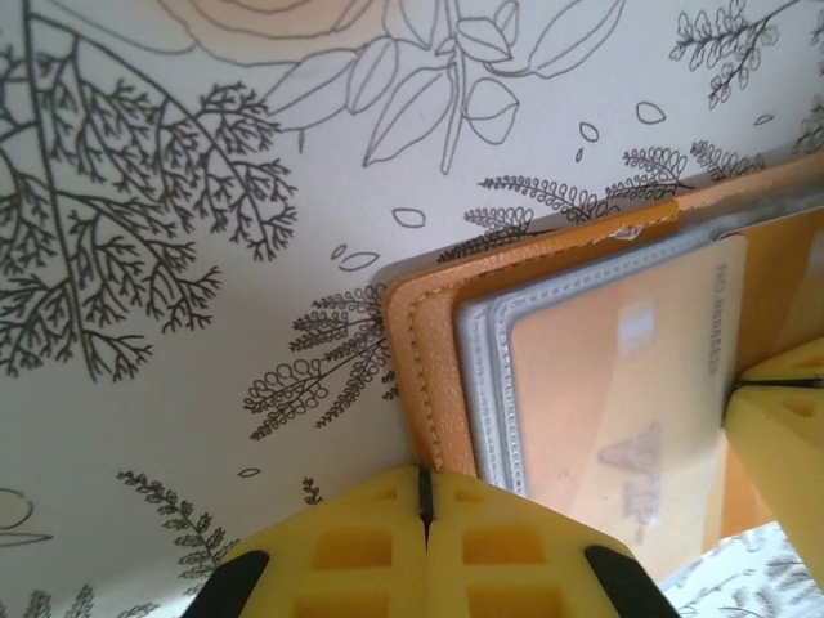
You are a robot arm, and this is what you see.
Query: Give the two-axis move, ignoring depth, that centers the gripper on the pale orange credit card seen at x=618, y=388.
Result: 3.8cm right, 1.5cm up
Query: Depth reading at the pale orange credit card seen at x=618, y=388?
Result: 9.8cm
